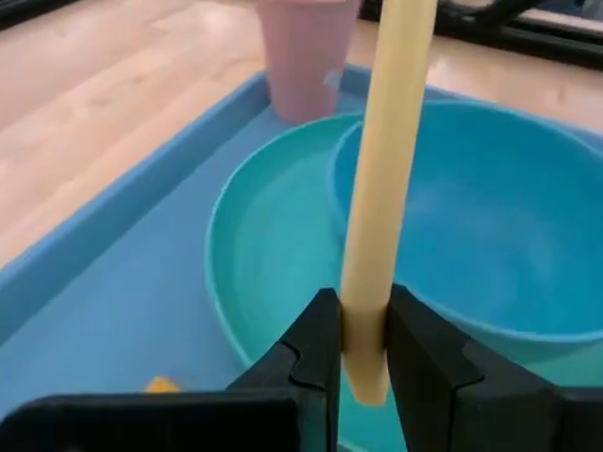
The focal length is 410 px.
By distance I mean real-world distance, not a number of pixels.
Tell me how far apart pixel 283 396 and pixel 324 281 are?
20.5 cm

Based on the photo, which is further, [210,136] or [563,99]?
[563,99]

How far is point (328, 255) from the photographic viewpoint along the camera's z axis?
252mm

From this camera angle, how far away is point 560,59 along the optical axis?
1.570 feet

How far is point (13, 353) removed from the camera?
0.212 m

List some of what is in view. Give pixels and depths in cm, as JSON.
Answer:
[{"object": "pink cup", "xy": [305, 57], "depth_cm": 30.8}, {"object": "pale cream stick-like handle", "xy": [381, 188], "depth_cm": 9.1}]

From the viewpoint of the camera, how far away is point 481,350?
0.068 m

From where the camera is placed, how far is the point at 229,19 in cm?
53.1

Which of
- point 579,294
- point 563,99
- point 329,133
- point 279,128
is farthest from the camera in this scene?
point 563,99

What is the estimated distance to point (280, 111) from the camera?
0.358m

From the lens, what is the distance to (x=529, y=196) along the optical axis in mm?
232

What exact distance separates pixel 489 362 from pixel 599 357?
0.626 ft

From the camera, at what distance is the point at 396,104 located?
0.087m

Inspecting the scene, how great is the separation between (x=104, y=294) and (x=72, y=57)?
1.069ft

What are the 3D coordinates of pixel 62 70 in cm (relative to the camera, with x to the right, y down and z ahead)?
(-24.2, -15.7, 42.0)

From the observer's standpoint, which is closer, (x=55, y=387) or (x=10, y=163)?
(x=55, y=387)

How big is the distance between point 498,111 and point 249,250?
165mm

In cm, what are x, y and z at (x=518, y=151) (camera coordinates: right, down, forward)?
(12.7, -4.4, 23.2)
